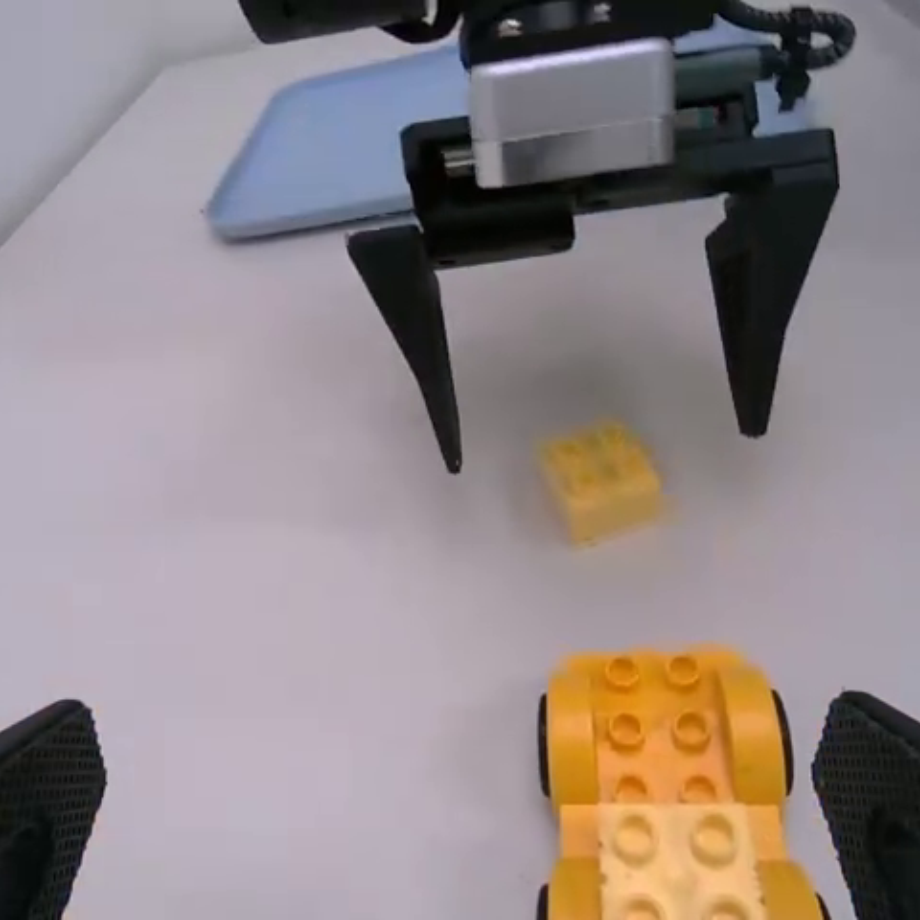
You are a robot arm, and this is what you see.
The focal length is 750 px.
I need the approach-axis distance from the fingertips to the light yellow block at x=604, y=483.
156 mm
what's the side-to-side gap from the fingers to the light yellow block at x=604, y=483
49 mm right
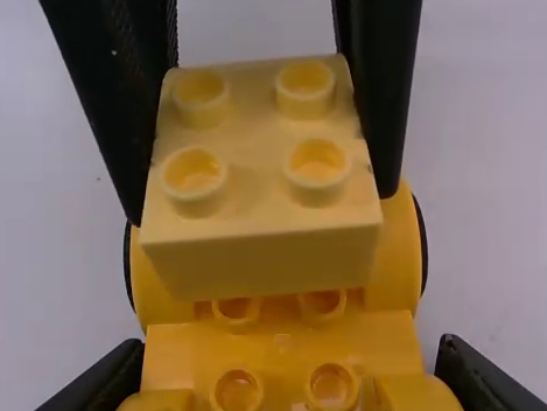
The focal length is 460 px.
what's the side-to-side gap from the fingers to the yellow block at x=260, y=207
4 mm left
